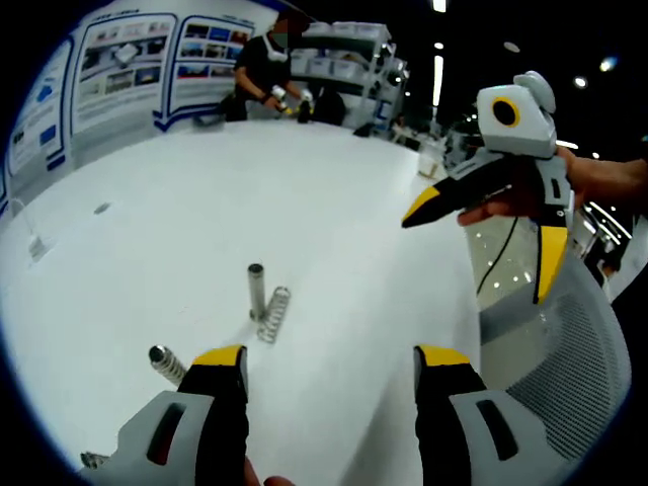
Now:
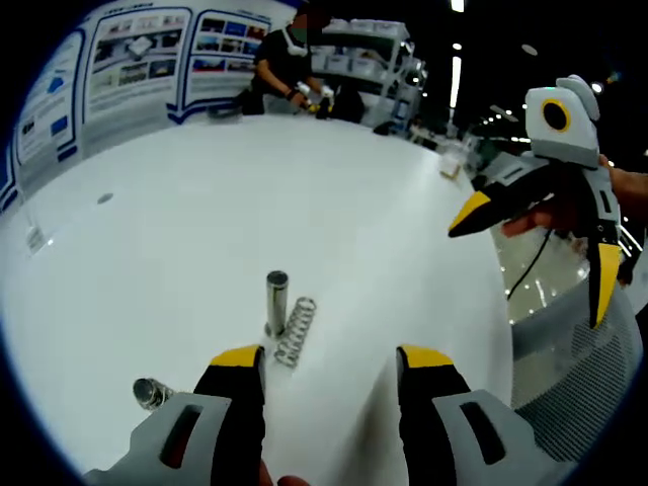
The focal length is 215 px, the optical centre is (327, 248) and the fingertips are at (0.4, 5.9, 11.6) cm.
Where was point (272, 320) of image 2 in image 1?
[255, 306]
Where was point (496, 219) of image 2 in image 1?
[447, 210]
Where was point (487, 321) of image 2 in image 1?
[454, 307]
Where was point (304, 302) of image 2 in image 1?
[280, 290]
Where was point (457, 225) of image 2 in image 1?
[409, 217]
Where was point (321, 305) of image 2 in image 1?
[295, 293]
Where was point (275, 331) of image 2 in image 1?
[258, 315]
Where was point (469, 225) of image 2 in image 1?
[420, 216]
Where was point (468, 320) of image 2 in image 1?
[433, 305]
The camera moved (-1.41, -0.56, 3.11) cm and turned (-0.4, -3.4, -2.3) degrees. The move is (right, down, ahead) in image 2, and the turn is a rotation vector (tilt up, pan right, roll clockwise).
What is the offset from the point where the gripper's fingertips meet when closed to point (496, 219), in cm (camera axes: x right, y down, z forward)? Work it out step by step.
Match in image 1: (447, 210)
Lens distortion: too large to triangulate
Estimated depth ~ 13.7 cm
Right of the camera ~ 14.1 cm
Down from the camera ~ -2.4 cm
Offset = (right, down, depth) - fingertips = (14.1, -2.4, 13.7) - (0.4, 5.9, 11.6) = (13.7, -8.3, 2.1) cm
Would closing now pinch that exact spot? no
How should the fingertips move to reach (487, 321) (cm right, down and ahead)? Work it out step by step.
Match in image 1: (454, 307)
Lens distortion: too large to triangulate
Estimated depth ~ 18.1 cm
Right of the camera ~ 17.9 cm
Down from the camera ~ 8.2 cm
Offset = (right, down, depth) - fingertips = (17.9, 8.2, 18.1) - (0.4, 5.9, 11.6) = (17.5, 2.3, 6.5) cm
Would closing now pinch that exact spot? no
